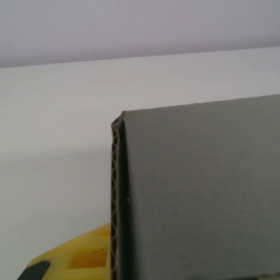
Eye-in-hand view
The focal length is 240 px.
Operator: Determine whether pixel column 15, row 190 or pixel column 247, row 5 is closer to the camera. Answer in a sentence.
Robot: Pixel column 15, row 190 and pixel column 247, row 5 differ in depth, and the closer of them is pixel column 15, row 190.
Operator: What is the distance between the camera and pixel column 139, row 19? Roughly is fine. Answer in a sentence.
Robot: Pixel column 139, row 19 is at a depth of 49 cm.
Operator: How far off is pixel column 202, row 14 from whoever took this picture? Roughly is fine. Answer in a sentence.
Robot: From the viewpoint of this photo, pixel column 202, row 14 is 50 cm away.
